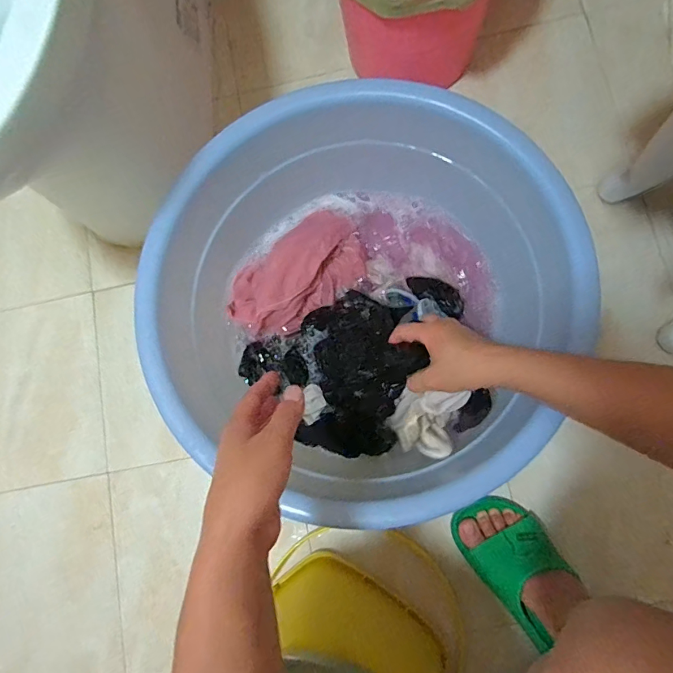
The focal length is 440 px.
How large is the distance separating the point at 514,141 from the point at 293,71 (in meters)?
0.449

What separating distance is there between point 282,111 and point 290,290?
0.223 metres

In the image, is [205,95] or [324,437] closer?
[324,437]

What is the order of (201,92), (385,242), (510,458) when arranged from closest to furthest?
(510,458) → (385,242) → (201,92)

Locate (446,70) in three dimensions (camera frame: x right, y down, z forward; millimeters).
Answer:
(169, -405, 669)

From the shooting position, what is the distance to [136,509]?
67.6 cm

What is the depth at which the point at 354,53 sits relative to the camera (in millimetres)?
698

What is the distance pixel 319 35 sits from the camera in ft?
2.460

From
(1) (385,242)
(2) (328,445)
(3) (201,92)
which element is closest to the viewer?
(2) (328,445)

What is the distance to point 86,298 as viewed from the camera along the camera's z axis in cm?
72.9

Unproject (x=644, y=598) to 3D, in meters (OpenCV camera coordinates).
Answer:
(0.417, 0.356, 0.570)

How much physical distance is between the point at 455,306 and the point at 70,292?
2.031 ft

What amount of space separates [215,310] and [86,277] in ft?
0.952

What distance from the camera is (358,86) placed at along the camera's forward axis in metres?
0.536

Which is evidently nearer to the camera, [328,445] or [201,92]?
[328,445]

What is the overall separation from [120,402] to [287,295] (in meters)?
0.332

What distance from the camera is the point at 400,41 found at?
25.62 inches

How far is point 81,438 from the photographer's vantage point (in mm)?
687

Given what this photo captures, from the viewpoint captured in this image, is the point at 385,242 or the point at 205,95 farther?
the point at 205,95

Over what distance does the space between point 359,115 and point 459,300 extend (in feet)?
0.915

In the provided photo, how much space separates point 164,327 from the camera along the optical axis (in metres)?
0.506

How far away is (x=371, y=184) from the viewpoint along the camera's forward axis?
774mm

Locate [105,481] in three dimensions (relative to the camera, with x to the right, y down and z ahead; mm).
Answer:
(-350, 222, 672)
